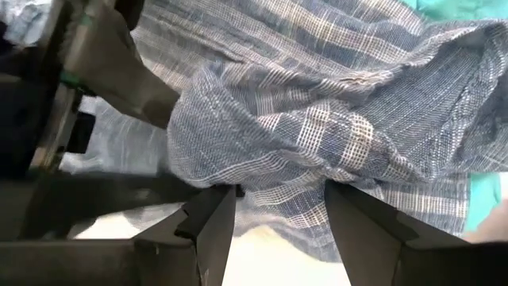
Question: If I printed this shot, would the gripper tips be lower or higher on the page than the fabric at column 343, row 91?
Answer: lower

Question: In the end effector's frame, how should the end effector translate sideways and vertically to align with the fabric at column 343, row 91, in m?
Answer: right 0.024 metres / up 0.039 metres

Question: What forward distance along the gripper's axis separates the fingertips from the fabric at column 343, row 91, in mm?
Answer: around 7 millimetres

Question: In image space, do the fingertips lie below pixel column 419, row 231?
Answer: no

